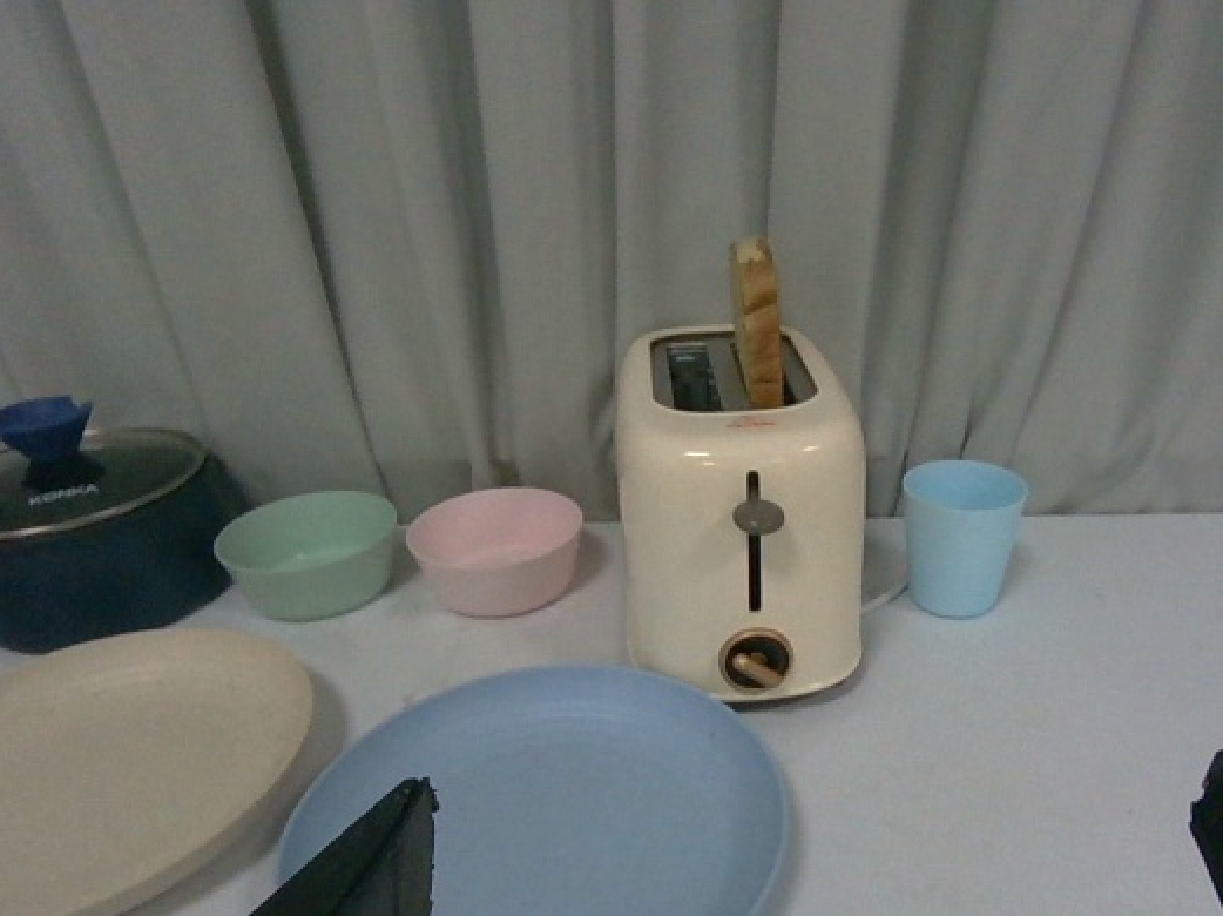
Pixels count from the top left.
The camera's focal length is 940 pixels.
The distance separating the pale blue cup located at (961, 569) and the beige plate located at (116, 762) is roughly 49.0 centimetres.
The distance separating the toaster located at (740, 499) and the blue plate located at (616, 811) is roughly 16.3 centimetres.
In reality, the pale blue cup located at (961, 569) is 6.5 centimetres wide.
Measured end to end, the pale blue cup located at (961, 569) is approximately 10.2 centimetres.
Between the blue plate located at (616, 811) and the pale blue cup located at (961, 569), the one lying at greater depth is the pale blue cup.
